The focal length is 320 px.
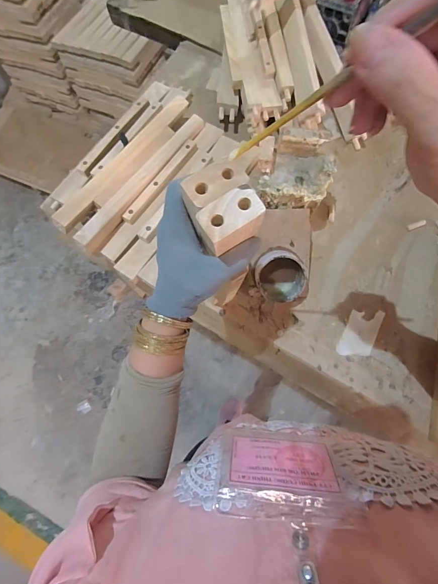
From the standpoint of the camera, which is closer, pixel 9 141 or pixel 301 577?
pixel 301 577

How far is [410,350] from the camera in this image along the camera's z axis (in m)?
0.566

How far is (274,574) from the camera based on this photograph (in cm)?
18.7

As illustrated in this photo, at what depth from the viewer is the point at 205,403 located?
1.347 m

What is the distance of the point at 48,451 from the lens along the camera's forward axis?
1.362 meters

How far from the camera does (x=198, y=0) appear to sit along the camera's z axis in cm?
86.9

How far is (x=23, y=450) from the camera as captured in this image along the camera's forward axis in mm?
1354

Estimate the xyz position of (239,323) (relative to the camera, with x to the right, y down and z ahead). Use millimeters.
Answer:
(39, 56, 594)

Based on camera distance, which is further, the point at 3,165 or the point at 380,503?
the point at 3,165

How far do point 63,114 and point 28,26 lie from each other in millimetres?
411

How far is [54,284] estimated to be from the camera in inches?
59.90

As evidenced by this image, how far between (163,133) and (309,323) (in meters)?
0.486

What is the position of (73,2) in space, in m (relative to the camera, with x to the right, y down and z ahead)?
(-0.685, -1.366, 1.469)

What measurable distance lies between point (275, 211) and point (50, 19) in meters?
1.626

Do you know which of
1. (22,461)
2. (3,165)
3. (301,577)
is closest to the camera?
(301,577)

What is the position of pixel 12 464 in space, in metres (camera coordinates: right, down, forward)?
(-0.860, 0.713, 1.344)

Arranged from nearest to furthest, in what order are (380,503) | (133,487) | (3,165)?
(380,503) < (133,487) < (3,165)

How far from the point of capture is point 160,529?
0.741 ft

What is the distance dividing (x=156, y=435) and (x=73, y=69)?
1.796 metres

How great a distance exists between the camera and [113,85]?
58.68 inches

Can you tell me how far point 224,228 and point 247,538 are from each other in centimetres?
20.2

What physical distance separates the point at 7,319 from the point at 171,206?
1.554 metres

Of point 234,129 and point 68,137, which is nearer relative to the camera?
point 234,129
